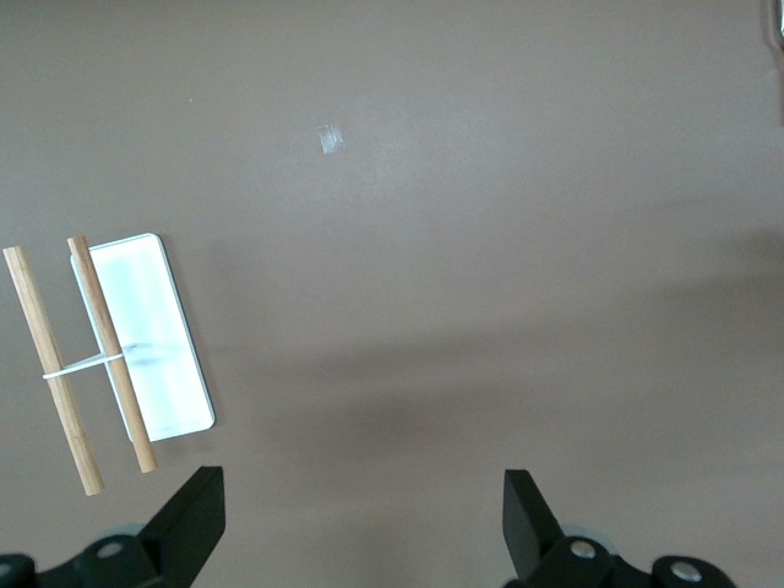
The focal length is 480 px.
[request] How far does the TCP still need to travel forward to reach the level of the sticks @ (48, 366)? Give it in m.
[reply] 0.269 meters
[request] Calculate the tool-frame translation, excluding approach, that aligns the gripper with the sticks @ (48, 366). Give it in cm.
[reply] Left: 31.2 centimeters and down: 2.4 centimeters
